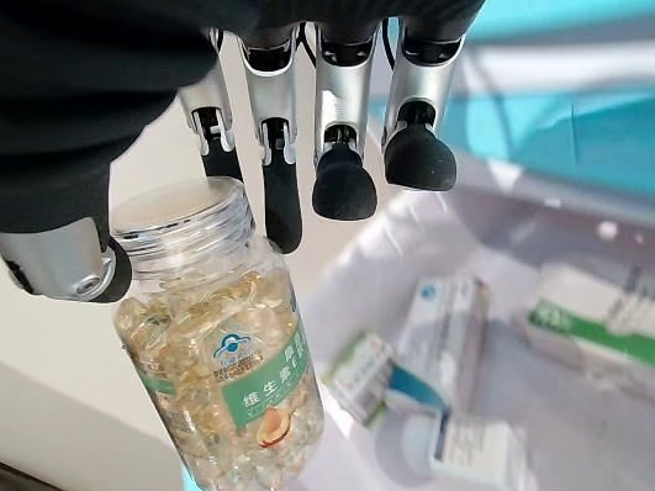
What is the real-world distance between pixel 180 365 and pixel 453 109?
25.8cm

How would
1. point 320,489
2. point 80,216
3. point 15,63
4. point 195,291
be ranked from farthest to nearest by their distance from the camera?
point 320,489, point 195,291, point 80,216, point 15,63

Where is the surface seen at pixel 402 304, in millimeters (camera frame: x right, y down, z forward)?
(76, 61, 392)

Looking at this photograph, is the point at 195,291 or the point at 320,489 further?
the point at 320,489

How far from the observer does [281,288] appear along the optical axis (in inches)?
4.65

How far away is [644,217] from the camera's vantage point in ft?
0.699

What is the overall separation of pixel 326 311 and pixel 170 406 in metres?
0.275

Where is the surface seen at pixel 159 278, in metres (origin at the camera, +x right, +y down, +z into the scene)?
(-0.046, 0.009, 0.101)

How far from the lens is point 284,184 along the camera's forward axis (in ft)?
0.454

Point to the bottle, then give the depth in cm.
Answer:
[225,360], 10.6 cm

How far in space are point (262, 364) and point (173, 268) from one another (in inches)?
1.50

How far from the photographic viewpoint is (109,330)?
0.587 m

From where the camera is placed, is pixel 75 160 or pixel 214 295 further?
pixel 214 295

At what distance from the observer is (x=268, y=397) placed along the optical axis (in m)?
0.115

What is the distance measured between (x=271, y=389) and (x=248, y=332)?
0.021 metres

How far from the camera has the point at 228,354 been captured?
10.6cm

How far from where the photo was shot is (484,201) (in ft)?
1.247

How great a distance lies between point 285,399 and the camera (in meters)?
0.119
